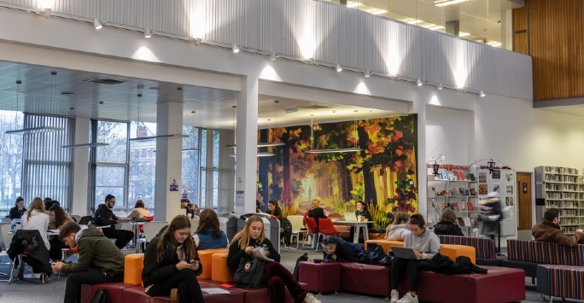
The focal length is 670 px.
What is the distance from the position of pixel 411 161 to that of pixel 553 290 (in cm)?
807

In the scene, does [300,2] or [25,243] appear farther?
[300,2]

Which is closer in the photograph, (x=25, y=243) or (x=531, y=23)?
(x=25, y=243)

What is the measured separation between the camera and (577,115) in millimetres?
20219

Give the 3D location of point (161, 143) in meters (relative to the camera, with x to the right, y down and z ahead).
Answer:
(-3.04, -0.18, 15.78)

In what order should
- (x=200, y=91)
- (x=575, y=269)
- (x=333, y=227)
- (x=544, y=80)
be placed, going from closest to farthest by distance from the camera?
(x=575, y=269)
(x=200, y=91)
(x=333, y=227)
(x=544, y=80)

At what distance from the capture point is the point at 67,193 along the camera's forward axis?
18156 mm

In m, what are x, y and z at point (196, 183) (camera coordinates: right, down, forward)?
(-3.04, 1.01, 21.55)

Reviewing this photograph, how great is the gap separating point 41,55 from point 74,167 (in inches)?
321

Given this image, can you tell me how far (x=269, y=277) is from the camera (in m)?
7.04

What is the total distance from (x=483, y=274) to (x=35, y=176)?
514 inches

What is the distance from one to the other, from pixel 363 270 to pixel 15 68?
257 inches

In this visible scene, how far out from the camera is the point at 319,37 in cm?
1396

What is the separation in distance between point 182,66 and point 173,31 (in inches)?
25.1

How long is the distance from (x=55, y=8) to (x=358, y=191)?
973 cm

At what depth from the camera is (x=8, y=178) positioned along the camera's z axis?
17125 millimetres

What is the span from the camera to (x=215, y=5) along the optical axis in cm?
1217

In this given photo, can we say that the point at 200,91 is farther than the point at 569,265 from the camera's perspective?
Yes

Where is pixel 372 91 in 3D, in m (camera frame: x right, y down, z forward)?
(1.80, -1.34, 15.09)

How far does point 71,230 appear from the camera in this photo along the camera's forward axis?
6805 mm

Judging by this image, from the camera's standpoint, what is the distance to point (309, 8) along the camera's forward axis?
13.8m

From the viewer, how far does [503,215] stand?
55.1 feet

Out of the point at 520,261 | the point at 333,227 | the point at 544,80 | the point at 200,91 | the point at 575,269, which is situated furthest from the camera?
the point at 544,80
